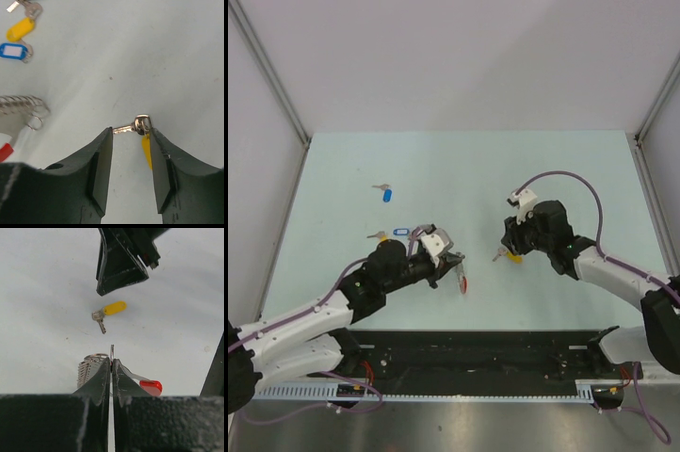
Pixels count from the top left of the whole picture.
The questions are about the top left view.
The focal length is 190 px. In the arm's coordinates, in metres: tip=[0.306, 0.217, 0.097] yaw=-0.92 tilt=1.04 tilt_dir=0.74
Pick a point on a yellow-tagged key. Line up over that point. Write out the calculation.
Yellow-tagged key: pixel (139, 124)
Spot straight below the gripper: (141, 134)
Gap right in the picture: about -0.004 m
Gap up in the picture: about 0.012 m
Picture right, in the arm's axes = (cos(yaw), sin(yaw)) = (cos(-0.92), sin(-0.92)) = (0.606, -0.796)
Picture up, in the arm's axes = (-sin(yaw), cos(yaw)) = (0.796, 0.606)
Move = gap right * picture right + gap up * picture up = -0.004 * (0.606, -0.796) + 0.012 * (0.796, 0.606) = (0.007, 0.010) m
Goal = tip + move = (0.306, 0.217) + (0.007, 0.010) = (0.313, 0.227) m
Length of the move = sqrt(0.007^2 + 0.010^2) = 0.012 m
Lined up before the move (within 0.02 m)? 0.012 < 0.02, so yes
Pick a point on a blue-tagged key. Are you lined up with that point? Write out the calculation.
Blue-tagged key: pixel (13, 51)
Spot straight below the gripper: (141, 134)
Gap right in the picture: about -0.186 m
Gap up in the picture: about 0.122 m
Picture right, in the arm's axes = (cos(yaw), sin(yaw)) = (cos(-0.92), sin(-0.92)) = (0.606, -0.796)
Picture up, in the arm's axes = (-sin(yaw), cos(yaw)) = (0.796, 0.606)
Move = gap right * picture right + gap up * picture up = -0.186 * (0.606, -0.796) + 0.122 * (0.796, 0.606) = (-0.016, 0.222) m
Goal = tip + move = (0.306, 0.217) + (-0.016, 0.222) = (0.290, 0.439) m
Length of the move = sqrt((-0.016)^2 + 0.222^2) = 0.223 m
Lined up (within 0.02 m)? 0.223 >= 0.02, so no
